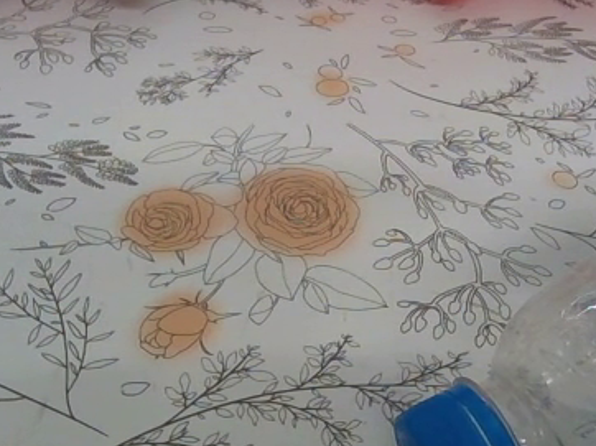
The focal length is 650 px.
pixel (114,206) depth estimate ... 210 millimeters
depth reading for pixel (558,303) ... 142 millimeters
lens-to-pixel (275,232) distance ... 206 millimeters
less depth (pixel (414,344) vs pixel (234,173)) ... Pixel (414,344)
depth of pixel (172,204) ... 211 millimeters
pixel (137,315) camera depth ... 184 millimeters
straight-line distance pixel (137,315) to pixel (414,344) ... 78 millimeters
